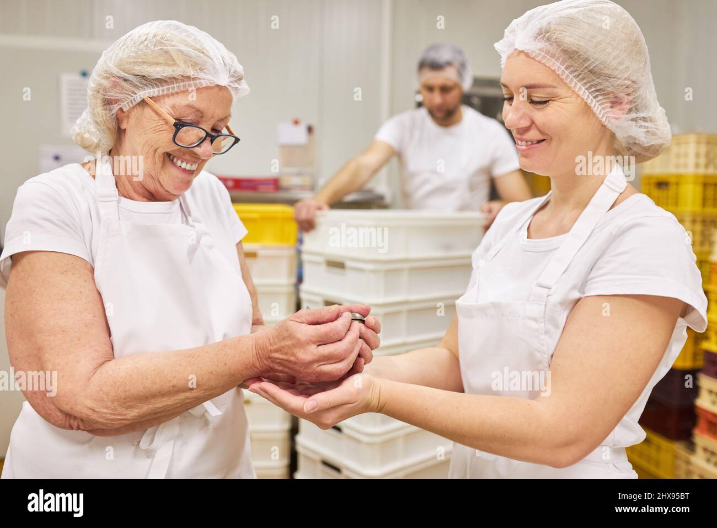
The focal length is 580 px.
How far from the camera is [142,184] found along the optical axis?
1.13 metres

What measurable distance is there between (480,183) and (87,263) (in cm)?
189

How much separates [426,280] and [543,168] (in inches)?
34.5

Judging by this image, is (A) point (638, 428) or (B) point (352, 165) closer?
(A) point (638, 428)

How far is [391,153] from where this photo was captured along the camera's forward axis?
9.17 ft

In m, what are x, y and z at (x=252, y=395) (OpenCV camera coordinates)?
(-0.42, 0.52, 2.28)

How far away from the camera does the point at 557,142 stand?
1.09 meters

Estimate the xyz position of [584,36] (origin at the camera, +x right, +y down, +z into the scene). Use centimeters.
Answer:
(41, -41, 105)

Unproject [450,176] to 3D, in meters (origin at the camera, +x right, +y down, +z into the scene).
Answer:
(0.42, -0.40, 2.64)

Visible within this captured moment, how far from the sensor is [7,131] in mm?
1803

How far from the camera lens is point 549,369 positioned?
1.08 m

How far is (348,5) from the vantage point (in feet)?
9.48

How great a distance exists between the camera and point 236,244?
1.36 m

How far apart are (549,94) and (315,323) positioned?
0.61m

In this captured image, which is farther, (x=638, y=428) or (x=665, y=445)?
(x=665, y=445)

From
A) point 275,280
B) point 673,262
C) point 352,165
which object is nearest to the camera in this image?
point 673,262

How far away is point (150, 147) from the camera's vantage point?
3.54ft

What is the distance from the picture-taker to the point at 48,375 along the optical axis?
1004 mm

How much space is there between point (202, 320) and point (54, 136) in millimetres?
992

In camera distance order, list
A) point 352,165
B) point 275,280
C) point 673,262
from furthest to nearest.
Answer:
1. point 352,165
2. point 275,280
3. point 673,262

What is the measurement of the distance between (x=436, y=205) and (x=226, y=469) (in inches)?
70.1

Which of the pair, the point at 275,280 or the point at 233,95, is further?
the point at 275,280
